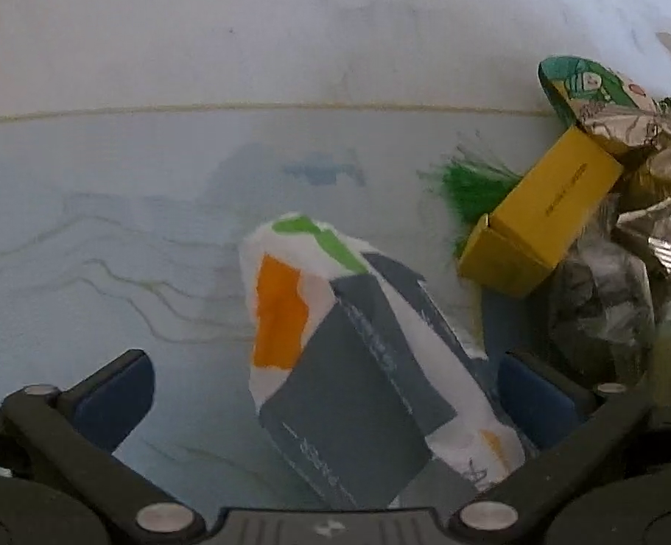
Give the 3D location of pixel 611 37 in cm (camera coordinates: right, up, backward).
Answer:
(20.4, 16.8, -34.0)

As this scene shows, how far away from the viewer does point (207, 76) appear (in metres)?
0.249

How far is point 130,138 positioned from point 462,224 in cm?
14.6

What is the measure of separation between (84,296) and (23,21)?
0.191 m

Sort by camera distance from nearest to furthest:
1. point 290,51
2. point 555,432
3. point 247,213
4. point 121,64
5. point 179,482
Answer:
point 555,432 < point 179,482 < point 247,213 < point 121,64 < point 290,51

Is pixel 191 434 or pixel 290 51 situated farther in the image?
pixel 290 51

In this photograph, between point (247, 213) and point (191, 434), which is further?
point (247, 213)

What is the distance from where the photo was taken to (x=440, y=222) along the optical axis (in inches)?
8.76

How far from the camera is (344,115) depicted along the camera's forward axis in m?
0.247

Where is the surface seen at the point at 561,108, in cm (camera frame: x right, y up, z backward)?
(11.3, 8.0, -24.9)

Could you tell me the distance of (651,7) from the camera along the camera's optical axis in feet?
1.284

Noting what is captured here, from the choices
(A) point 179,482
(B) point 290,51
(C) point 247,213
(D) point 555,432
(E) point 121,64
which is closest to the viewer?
(D) point 555,432

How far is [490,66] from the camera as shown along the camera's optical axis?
28.8 centimetres

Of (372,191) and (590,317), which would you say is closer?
(590,317)

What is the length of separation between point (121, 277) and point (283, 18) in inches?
7.01

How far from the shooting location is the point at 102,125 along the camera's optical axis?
0.730ft

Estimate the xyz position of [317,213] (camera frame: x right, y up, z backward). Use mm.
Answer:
(-7, 23, -216)

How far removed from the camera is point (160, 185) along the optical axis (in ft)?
0.691

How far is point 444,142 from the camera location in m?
0.248

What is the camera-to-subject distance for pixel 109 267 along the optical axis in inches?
7.43

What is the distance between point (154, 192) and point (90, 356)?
72mm
